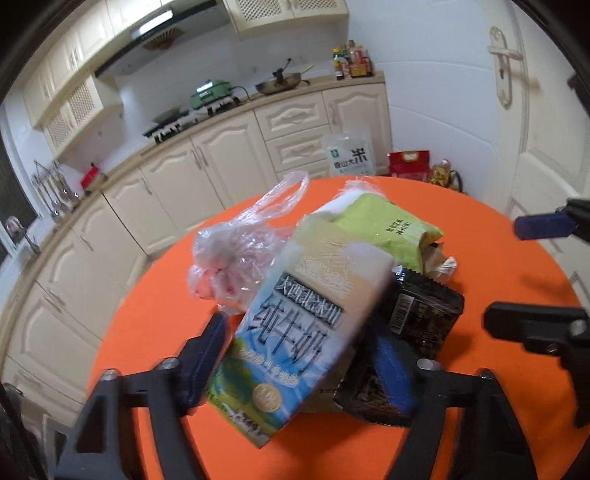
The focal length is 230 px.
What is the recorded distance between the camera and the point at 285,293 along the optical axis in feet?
0.31

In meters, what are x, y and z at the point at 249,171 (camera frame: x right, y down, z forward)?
(-0.298, -0.523, 1.449)

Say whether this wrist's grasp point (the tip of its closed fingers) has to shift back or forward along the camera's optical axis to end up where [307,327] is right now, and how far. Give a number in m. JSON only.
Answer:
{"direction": "back", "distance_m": 0.042}

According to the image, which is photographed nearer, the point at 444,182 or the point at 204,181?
the point at 444,182

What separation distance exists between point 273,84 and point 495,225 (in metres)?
1.55

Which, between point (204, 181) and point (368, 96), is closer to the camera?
point (368, 96)

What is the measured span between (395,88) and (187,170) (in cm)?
139.4

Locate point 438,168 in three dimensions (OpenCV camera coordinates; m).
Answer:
(0.651, -0.378, 0.885)

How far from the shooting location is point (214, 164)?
1.38m

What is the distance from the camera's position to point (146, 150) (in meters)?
1.42

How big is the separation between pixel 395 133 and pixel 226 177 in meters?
1.15

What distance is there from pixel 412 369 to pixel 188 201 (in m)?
1.70

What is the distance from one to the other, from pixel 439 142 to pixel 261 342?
48.29 inches

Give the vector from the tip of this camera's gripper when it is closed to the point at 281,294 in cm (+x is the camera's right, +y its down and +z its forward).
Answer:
(-0.5, -1.8, -3.6)

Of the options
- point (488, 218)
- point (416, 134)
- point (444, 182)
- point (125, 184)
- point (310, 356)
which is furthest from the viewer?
point (125, 184)

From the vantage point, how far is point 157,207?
4.902 ft

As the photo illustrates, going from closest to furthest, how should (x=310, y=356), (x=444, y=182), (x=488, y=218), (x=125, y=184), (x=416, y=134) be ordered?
(x=310, y=356)
(x=488, y=218)
(x=444, y=182)
(x=416, y=134)
(x=125, y=184)

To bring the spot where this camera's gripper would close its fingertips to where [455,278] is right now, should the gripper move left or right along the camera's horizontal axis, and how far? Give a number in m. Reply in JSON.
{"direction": "right", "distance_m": 0.124}

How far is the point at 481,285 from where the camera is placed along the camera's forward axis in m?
0.14

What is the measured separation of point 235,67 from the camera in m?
1.36

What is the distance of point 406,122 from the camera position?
1114 mm

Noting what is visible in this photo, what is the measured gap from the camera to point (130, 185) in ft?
4.40

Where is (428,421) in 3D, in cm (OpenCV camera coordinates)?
(3.7, 4.7, 4.5)

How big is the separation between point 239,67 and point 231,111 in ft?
2.01

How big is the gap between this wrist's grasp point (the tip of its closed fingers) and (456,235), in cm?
16.5

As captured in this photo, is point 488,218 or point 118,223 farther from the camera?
point 118,223

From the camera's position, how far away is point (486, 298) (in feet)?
0.42
